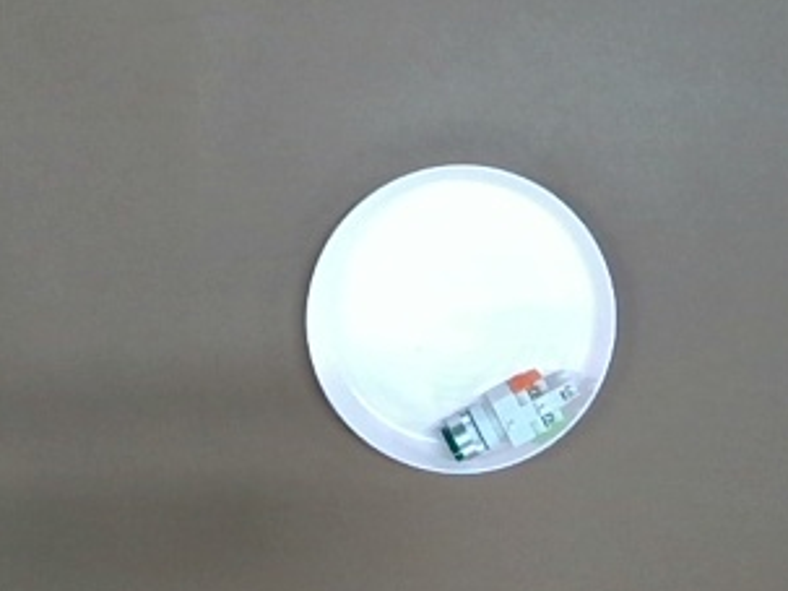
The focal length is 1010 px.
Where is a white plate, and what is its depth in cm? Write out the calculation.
Location: (461, 277)
Edges: (308, 318), (615, 318)
Apparent span = 615 - 308 = 307 px
Physical span ≈ 18.4 cm
Distance from the camera = focal length · physical span / apparent span = 1010 · 18.4 / 307 = 60.5 cm
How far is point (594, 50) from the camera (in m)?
0.607
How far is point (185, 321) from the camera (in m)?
0.617
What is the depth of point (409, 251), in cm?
61.2
